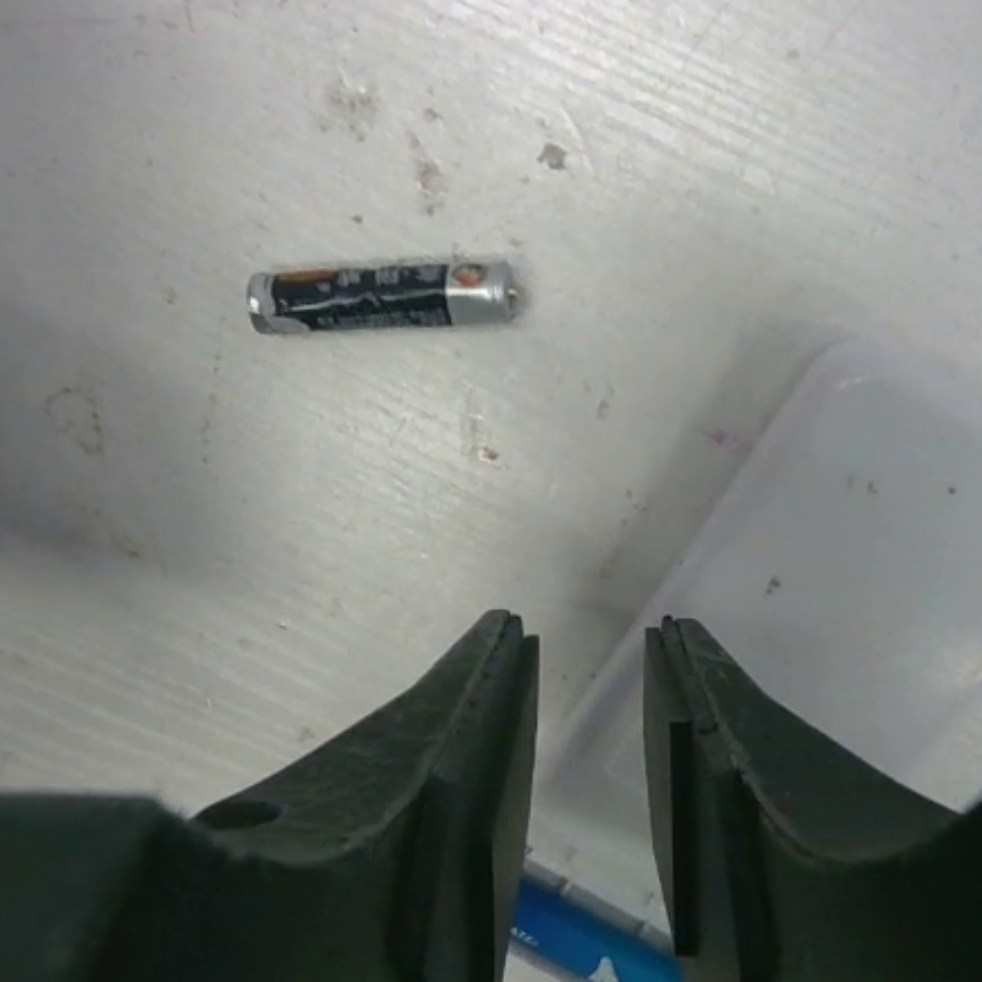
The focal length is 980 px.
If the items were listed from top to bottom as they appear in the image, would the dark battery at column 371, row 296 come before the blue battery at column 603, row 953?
Yes

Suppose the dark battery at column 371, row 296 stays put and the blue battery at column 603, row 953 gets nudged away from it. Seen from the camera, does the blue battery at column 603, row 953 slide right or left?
Right

